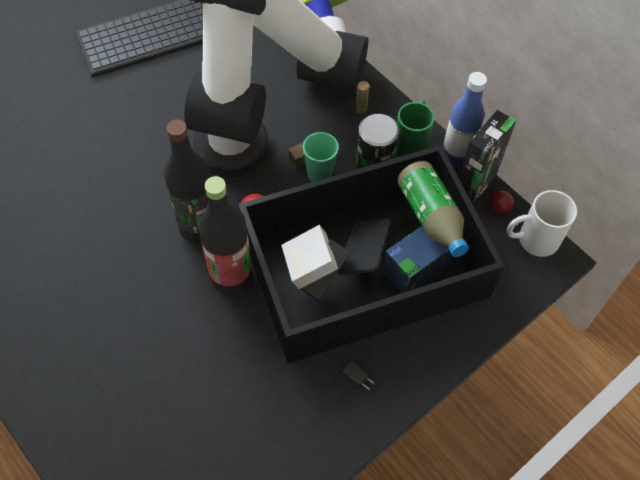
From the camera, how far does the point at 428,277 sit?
143.9cm

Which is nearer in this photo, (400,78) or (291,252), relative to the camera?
(291,252)

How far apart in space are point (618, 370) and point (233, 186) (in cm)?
123.4

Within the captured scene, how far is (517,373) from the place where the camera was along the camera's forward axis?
2.164 m

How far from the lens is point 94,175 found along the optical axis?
1.559 m

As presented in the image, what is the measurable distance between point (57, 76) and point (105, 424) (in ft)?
2.482

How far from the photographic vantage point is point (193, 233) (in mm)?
1455

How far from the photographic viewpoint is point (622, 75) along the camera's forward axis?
1562 mm

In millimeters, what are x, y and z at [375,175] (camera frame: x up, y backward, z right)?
(115, -1449, 99)

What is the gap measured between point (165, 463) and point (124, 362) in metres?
0.190

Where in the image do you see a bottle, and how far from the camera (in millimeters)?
(433, 206), 1362 millimeters

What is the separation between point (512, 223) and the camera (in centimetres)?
142.9

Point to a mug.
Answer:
(414, 120)

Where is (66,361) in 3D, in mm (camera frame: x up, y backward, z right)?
(-206, -1374, -430)

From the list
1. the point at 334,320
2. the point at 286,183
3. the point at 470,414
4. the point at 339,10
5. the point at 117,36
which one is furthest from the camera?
the point at 339,10

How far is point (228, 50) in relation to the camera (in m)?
1.360

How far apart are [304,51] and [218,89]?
0.624 ft

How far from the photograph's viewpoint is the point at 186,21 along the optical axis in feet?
5.689

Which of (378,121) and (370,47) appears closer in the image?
(378,121)
